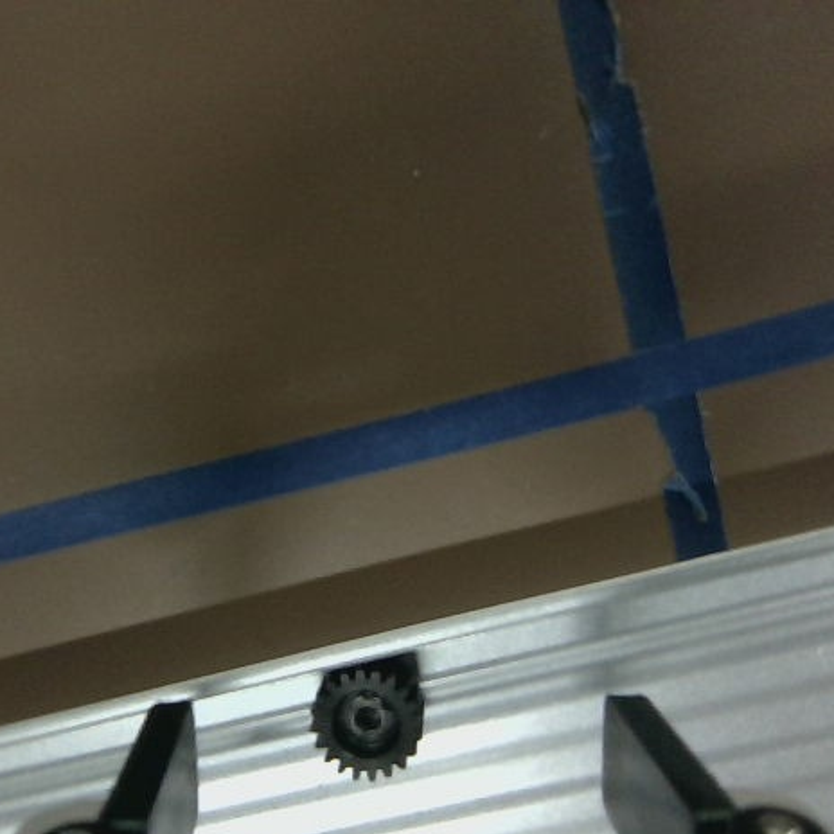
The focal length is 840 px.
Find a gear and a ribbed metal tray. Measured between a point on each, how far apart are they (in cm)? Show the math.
Gear: pixel (369, 705), depth: about 15.8 cm
Ribbed metal tray: pixel (768, 647), depth: about 16.0 cm
Difference across the image: about 7.8 cm
Depth difference = 16.0 - 15.8 = 0.2 cm
Straight-line distance = sqrt(difference across the image^2 + depth difference^2) = sqrt(7.8^2 + 0.2^2) = 7.8 cm
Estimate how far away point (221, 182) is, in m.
0.157
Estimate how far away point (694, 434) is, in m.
0.157
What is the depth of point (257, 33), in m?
0.152
